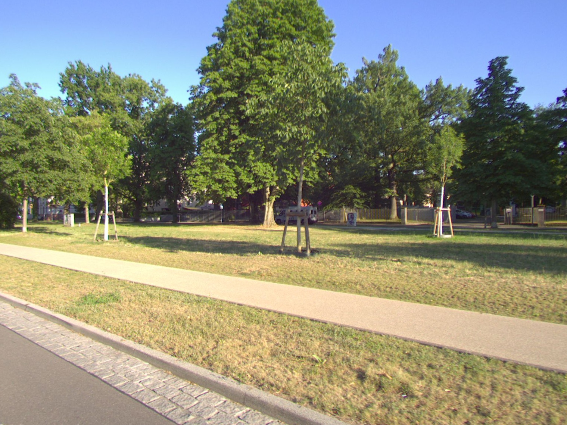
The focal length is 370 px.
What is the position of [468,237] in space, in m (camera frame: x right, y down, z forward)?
(8.74, 1.13, 18.27)

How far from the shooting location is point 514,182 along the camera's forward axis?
25.4 meters

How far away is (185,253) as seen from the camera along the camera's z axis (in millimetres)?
11387

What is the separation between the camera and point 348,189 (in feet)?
161

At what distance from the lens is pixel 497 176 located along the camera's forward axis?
80.9ft

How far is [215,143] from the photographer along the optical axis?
2760 cm

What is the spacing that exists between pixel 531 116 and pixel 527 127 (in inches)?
24.9

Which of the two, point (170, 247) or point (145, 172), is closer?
point (170, 247)

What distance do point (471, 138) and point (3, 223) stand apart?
123ft

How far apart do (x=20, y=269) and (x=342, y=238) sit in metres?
13.1

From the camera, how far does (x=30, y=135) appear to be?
22.2 metres

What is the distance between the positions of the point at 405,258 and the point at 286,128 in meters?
4.52

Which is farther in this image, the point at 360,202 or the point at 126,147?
the point at 360,202

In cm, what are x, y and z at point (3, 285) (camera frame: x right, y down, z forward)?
(-593, 151, 754)

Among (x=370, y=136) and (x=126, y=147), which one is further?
(x=126, y=147)

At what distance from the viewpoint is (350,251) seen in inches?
465

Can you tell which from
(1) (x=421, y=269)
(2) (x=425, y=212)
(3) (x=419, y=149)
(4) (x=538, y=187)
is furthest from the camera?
(2) (x=425, y=212)

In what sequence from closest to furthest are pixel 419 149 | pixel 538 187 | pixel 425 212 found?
1. pixel 538 187
2. pixel 419 149
3. pixel 425 212

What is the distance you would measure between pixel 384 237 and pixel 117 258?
12.5 metres

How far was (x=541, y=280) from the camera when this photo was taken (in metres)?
6.63

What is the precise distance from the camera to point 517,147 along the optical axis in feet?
82.0

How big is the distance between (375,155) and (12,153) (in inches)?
1623

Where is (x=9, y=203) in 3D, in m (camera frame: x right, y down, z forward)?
(-24.08, -0.79, 31.33)
